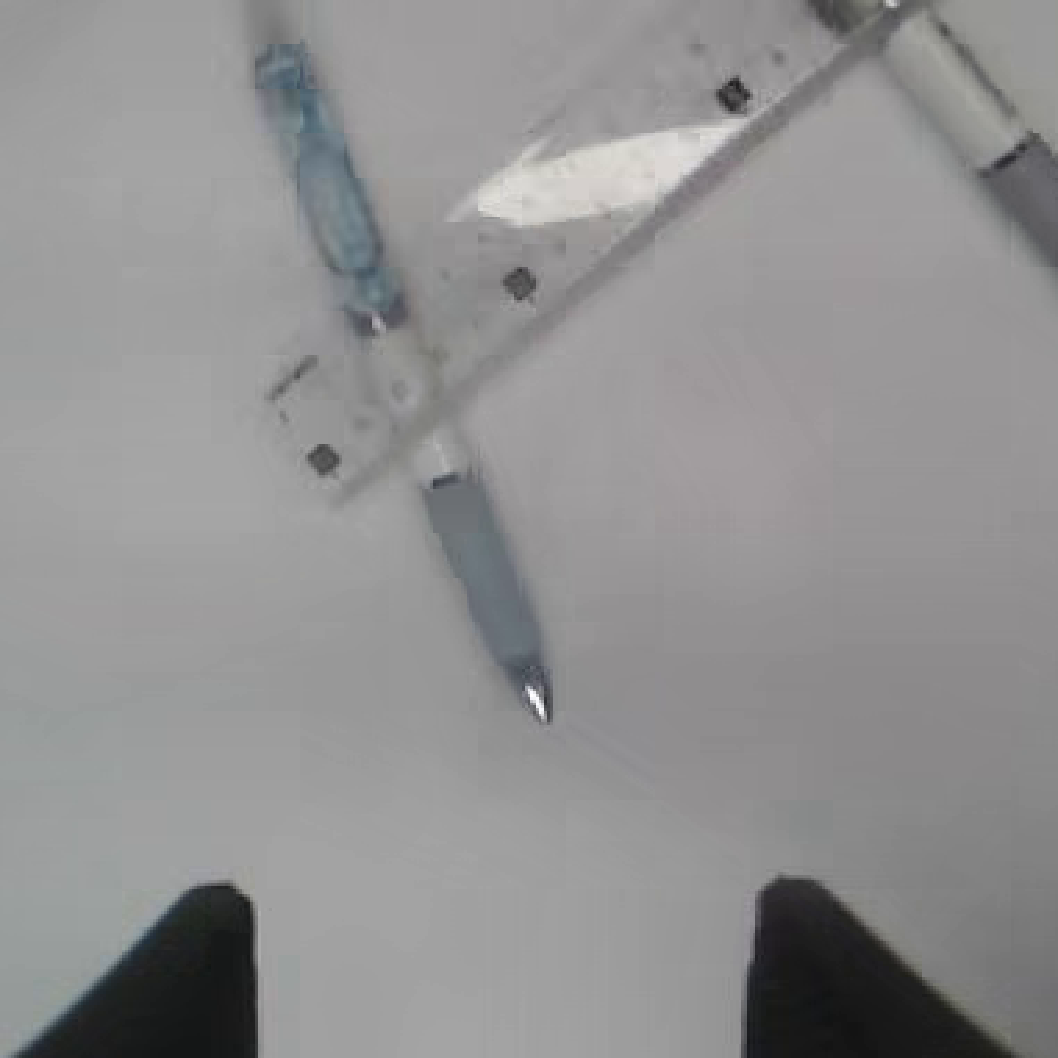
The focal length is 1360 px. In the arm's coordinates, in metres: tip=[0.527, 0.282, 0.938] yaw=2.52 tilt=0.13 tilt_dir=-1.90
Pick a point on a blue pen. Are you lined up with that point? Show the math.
Blue pen: pixel (484, 553)
Spot straight below the gripper: (525, 589)
Gap right in the picture ≈ -0.009 m
Gap up in the picture ≈ 0.007 m
Picture right, in the arm's axes = (cos(yaw), sin(yaw)) = (cos(2.52), sin(2.52)) = (-0.813, 0.582)
Picture up, in the arm's axes = (-sin(yaw), cos(yaw)) = (-0.582, -0.813)
Move = gap right * picture right + gap up * picture up = -0.009 * (-0.813, 0.582) + 0.007 * (-0.582, -0.813) = (0.003, -0.011) m
New position = tip + move = (0.527, 0.282) + (0.003, -0.011) = (0.530, 0.271) m
Distance to move = sqrt(0.003^2 + (-0.011)^2) = 0.011 m
Lined up (within 0.02 m)? 0.011 < 0.02, so yes
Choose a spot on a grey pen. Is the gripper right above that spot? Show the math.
Grey pen: pixel (1034, 190)
Spot straight below the gripper: (525, 589)
Gap right in the picture ≈ 0.093 m
Gap up in the picture ≈ 0.076 m
Picture right, in the arm's axes = (cos(yaw), sin(yaw)) = (cos(2.52), sin(2.52)) = (-0.813, 0.582)
Picture up, in the arm's axes = (-sin(yaw), cos(yaw)) = (-0.582, -0.813)
Move = gap right * picture right + gap up * picture up = 0.093 * (-0.813, 0.582) + 0.076 * (-0.582, -0.813) = (-0.120, -0.008) m
New position = tip + move = (0.527, 0.282) + (-0.120, -0.008) = (0.407, 0.274) m
Distance to move = sqrt((-0.120)^2 + (-0.008)^2) = 0.120 m
Lined up (within 0.02 m)? 0.120 >= 0.02, so no
